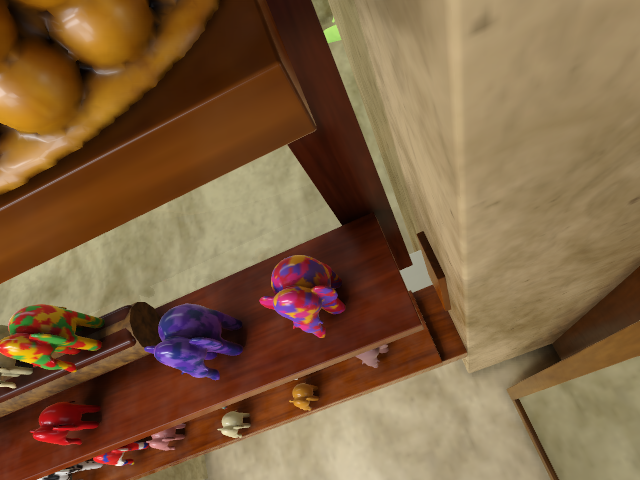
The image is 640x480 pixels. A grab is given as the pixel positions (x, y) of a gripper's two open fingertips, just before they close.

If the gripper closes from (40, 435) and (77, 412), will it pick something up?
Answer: Yes

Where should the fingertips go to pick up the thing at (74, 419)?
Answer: [[57, 447], [59, 398]]

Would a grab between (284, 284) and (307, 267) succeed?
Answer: No

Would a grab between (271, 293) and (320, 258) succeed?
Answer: Yes

